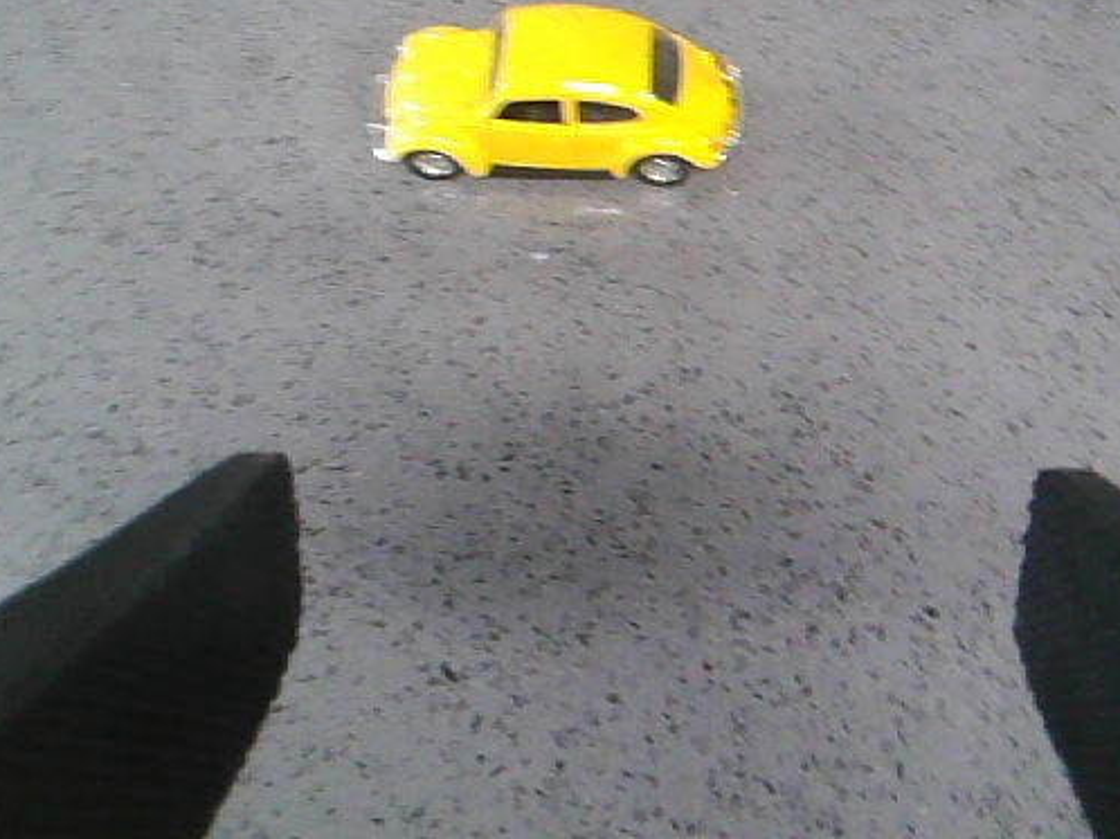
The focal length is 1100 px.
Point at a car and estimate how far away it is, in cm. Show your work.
Position in the image: (565, 86)
Edges: (384, 87), (741, 98)
Size in the image = √((741 - 384)² + (98 - 87)²) = 357 px
Physical size ≈ 10.6 cm
Distance = focal length × physical size / size in the image = 1100 × 10.6 / 357 = 32.7 cm
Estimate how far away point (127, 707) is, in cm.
8.3
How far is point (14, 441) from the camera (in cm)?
29.5
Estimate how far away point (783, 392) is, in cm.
29.9
